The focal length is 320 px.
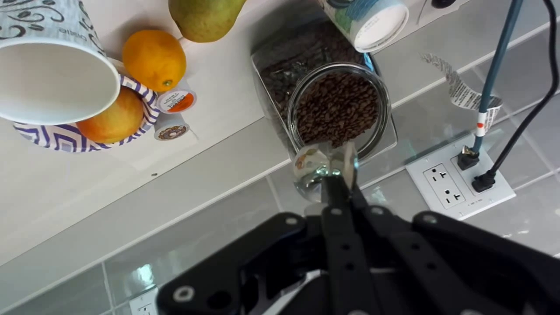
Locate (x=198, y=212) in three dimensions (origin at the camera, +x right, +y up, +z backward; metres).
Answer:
(-0.159, -0.100, -0.608)

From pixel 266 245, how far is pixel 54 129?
1.189ft

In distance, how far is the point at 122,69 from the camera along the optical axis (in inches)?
13.90

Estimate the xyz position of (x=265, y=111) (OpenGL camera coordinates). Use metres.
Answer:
(-0.022, 0.065, -0.430)

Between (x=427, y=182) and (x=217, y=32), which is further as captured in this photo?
(x=427, y=182)

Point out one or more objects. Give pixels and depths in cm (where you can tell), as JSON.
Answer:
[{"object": "spoon", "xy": [309, 180], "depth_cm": 18.2}, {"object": "clear glass jar", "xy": [387, 109]}]

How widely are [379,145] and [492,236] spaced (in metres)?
0.32

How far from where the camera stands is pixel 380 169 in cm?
54.6

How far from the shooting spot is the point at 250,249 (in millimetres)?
104

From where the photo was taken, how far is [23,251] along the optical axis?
68.3 centimetres

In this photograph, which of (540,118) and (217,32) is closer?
(217,32)

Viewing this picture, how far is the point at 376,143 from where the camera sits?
392 mm

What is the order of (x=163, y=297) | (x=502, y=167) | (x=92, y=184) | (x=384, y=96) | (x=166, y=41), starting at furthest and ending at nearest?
1. (x=92, y=184)
2. (x=502, y=167)
3. (x=384, y=96)
4. (x=166, y=41)
5. (x=163, y=297)

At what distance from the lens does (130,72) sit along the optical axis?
1.103ft

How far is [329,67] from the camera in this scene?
0.35m

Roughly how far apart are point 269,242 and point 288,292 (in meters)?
0.03

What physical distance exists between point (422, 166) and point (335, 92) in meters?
0.20

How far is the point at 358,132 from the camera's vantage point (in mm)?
525
